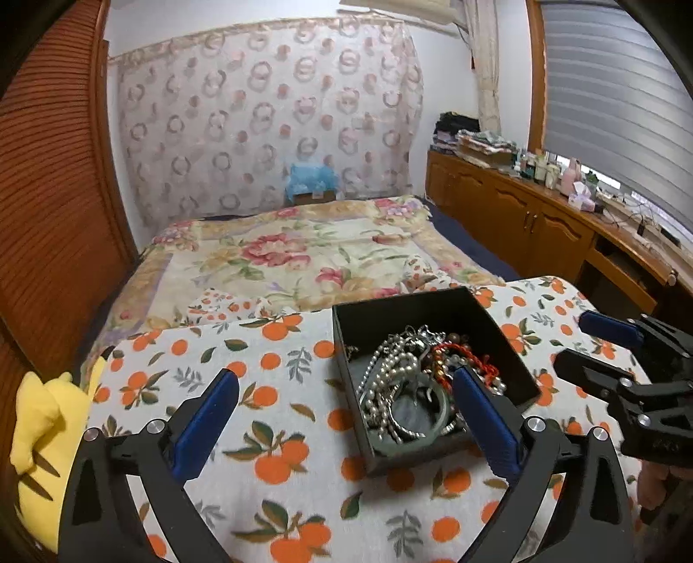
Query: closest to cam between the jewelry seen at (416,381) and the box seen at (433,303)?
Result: Looks like the jewelry.
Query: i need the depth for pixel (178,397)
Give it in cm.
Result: Around 19.9 centimeters.
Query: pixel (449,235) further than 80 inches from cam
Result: No.
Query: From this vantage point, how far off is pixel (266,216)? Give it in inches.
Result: It's 49.1 inches away.
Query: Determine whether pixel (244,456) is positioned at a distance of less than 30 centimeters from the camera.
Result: Yes.
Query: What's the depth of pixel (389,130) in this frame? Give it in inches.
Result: Close to 68.4 inches.
